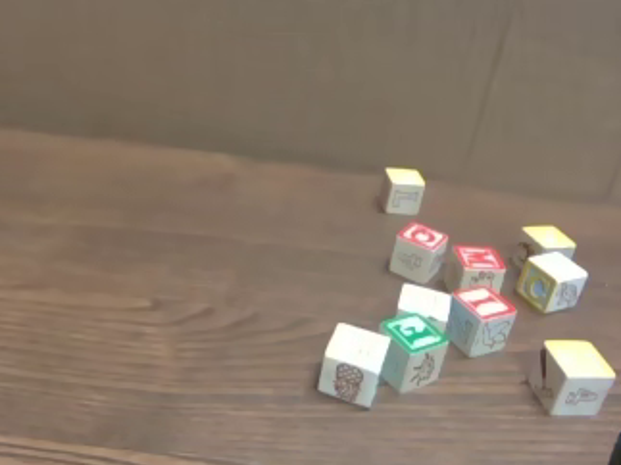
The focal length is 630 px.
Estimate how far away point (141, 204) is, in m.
0.511
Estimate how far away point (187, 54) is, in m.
0.594
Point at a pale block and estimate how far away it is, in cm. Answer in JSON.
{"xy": [570, 379], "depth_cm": 33.6}
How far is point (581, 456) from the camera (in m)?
0.326
